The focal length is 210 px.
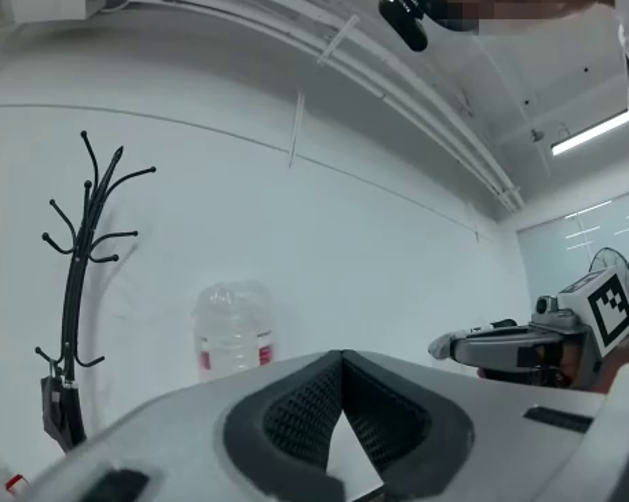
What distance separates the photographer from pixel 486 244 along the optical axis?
2.27 meters

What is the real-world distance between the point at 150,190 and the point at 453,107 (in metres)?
2.62

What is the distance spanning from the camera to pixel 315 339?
95.5 cm

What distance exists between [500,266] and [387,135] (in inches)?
100.47

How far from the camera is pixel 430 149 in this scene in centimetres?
211.8

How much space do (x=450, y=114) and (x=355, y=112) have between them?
0.81m

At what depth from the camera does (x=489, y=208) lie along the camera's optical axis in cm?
272.6

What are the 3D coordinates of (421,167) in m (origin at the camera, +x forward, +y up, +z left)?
(1.869, 0.874, -1.086)

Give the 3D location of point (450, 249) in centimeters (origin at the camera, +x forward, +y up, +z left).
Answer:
(173.0, 1.3, -129.5)

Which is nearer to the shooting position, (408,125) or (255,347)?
(255,347)

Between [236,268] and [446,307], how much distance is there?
62.86 inches

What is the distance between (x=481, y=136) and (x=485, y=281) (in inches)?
70.76

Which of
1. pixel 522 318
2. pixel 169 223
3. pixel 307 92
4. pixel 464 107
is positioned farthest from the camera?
pixel 522 318

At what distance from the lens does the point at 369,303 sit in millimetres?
1146

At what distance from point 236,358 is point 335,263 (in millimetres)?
696

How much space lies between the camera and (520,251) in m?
2.48

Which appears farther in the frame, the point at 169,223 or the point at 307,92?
the point at 307,92

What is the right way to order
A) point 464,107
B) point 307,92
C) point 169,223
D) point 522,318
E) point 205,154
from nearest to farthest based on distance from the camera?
1. point 169,223
2. point 205,154
3. point 307,92
4. point 464,107
5. point 522,318

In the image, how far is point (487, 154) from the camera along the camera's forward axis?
1598 mm

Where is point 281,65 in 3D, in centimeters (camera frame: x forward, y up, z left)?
(135.0, 149.4, 30.6)

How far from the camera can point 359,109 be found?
5.347 feet

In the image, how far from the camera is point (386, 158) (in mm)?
1596
